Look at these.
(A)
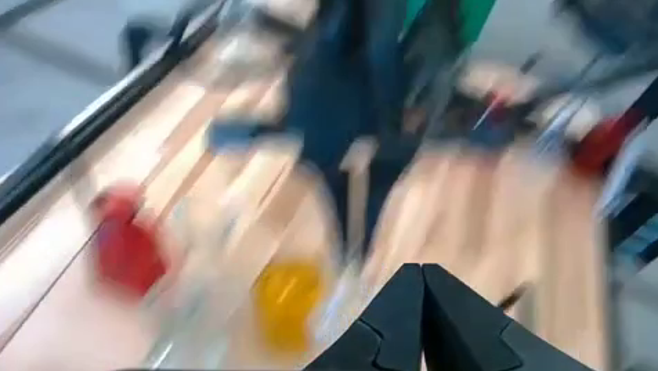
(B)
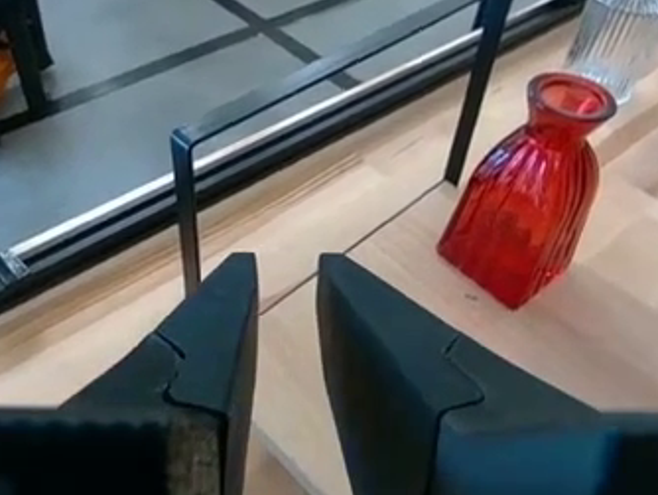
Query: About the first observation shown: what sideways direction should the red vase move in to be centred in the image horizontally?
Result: right
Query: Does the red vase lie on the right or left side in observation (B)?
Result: right
